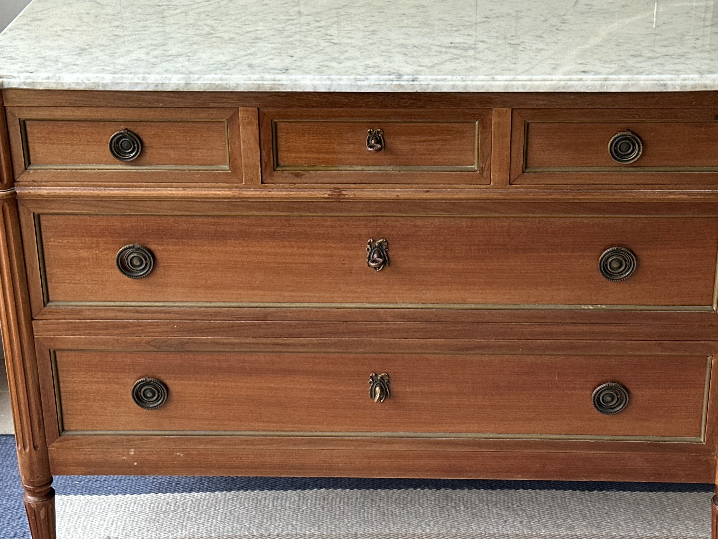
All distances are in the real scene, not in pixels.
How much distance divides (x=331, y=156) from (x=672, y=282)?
0.57 meters

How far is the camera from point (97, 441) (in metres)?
1.84

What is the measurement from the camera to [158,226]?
1.69m

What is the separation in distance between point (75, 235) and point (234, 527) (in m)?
0.71

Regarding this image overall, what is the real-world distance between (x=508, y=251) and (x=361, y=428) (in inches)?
15.8

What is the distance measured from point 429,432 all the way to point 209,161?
1.93 feet

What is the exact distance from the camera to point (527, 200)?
1638mm

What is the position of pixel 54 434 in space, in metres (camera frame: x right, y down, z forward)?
(-0.51, 0.28, 1.83)

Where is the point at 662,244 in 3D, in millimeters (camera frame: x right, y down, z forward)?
(467, -39, 1664)

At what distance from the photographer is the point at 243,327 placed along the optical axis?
5.76 feet

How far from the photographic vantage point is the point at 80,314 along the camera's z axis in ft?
5.73

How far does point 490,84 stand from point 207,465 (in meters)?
0.81

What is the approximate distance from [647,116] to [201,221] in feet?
2.27

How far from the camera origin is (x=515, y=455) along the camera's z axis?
1.83 m

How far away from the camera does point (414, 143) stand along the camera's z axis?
161 centimetres

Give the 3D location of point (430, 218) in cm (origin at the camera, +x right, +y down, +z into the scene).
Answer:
(11, -8, 166)

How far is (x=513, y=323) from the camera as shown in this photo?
1734 mm

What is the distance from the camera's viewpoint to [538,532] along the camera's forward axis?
2.08 metres
